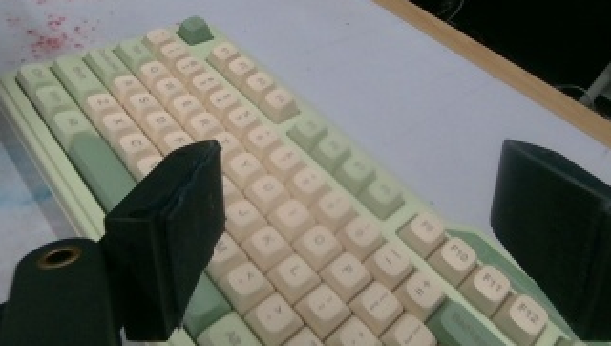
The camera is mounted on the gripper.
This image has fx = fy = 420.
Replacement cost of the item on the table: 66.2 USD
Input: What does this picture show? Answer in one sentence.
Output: A keyboard with cream and green keys lies on a pale surface, with the two black fingers of a gripper in the foreground.
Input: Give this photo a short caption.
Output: Green and cream keyboard by gripper
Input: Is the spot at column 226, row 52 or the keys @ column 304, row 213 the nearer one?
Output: The keys @ column 304, row 213
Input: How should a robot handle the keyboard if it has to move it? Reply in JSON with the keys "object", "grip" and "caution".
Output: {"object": "keyboard", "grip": "hold it by the edges of the case", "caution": "avoid pressing the keys or pulling off the keycaps"}
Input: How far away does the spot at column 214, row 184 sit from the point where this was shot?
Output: 3.7 inches
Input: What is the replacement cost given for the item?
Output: 66.2 USD
